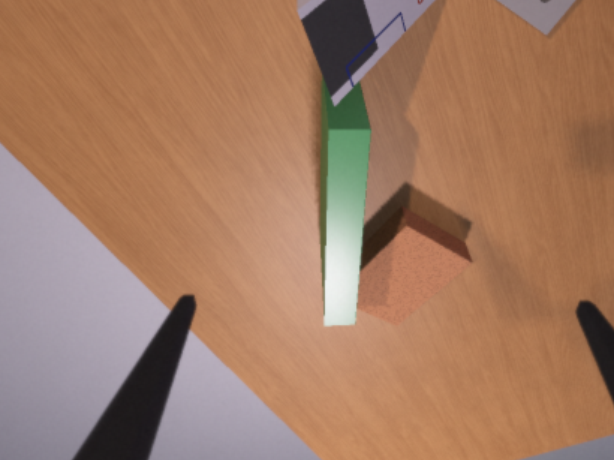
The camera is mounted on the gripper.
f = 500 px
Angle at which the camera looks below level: 49°
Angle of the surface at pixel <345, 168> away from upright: 90°
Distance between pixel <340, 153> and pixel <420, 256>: 21.3 centimetres
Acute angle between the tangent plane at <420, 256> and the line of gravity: 90°
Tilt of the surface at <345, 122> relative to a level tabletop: 89°
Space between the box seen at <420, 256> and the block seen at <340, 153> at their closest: 2.0 centimetres
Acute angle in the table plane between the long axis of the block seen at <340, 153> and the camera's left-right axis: 89°
